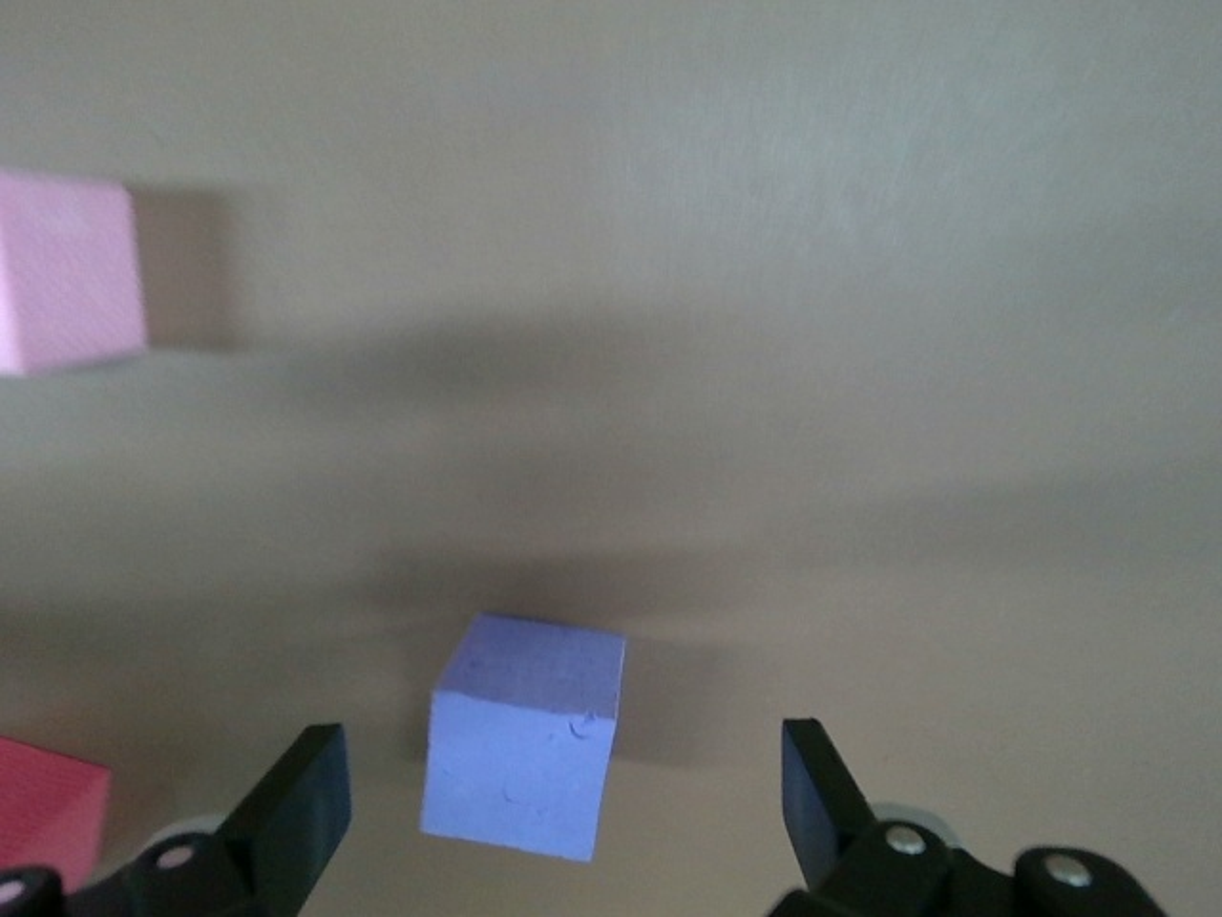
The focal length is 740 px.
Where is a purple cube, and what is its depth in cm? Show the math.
Location: (527, 688)
Endpoints: (501, 845), (539, 623)
Size in pixels = √((539 − 501)² + (845 − 623)²) = 225 px
Physical size ≈ 7.9 cm
Distance from the camera = focal length × physical size ÷ size in pixels = 740 × 7.9 ÷ 225 = 26.0 cm
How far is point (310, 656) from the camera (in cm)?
31.2
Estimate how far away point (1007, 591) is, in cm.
28.4
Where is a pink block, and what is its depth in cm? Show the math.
Location: (69, 266)
Endpoints: (73, 180), (73, 365)
Size in pixels = 365 − 180 = 185 px
Physical size ≈ 6.1 cm
Distance from the camera = focal length × physical size ÷ size in pixels = 740 × 6.1 ÷ 185 = 24.4 cm
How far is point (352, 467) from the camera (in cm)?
28.9
